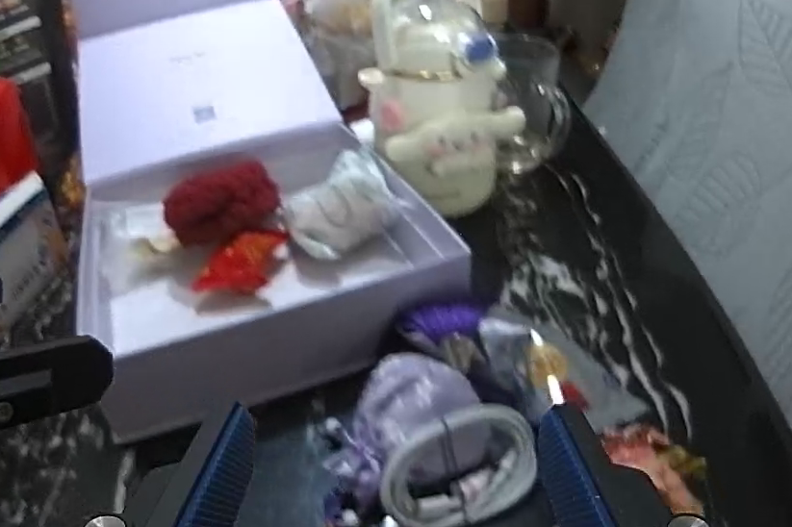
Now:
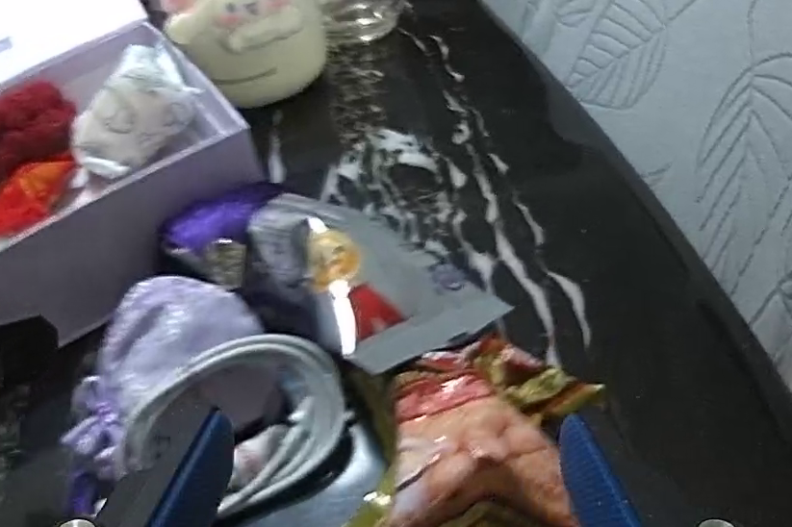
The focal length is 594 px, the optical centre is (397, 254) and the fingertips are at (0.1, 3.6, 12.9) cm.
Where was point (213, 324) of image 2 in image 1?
[455, 395]
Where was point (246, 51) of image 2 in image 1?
[445, 177]
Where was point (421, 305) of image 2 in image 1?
[600, 399]
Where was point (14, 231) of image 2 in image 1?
[237, 290]
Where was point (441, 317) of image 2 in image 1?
[610, 408]
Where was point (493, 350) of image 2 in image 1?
[644, 432]
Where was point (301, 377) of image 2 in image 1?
[512, 438]
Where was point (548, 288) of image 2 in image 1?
[664, 396]
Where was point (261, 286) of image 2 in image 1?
[479, 371]
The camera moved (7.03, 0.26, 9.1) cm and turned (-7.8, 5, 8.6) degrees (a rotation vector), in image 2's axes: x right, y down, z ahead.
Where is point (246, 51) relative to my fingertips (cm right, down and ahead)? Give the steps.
In image 1: (445, 177)
Lens distortion: too large to triangulate
Estimated depth ≈ 31.6 cm
Right of the camera ≈ -8.5 cm
Down from the camera ≈ -11.5 cm
Offset = (right, down, depth) - fingertips = (-8.5, -11.5, 31.6) - (0.1, 3.6, 12.9) = (-8.6, -15.1, 18.7) cm
Would closing now pinch that exact spot? no
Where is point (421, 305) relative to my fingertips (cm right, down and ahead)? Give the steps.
In image 1: (600, 399)
Lens distortion: too large to triangulate
Estimated depth ≈ 18.3 cm
Right of the camera = (x - centre x) * depth / focal length = (421 - 397) * 18.3 / 594 = 0.7 cm
Down from the camera = (y - centre y) * depth / focal length = (305 - 254) * 18.3 / 594 = 1.6 cm
Offset = (right, down, depth) - fingertips = (0.7, 1.6, 18.3) - (0.1, 3.6, 12.9) = (0.6, -2.0, 5.4) cm
Would closing now pinch that exact spot? no
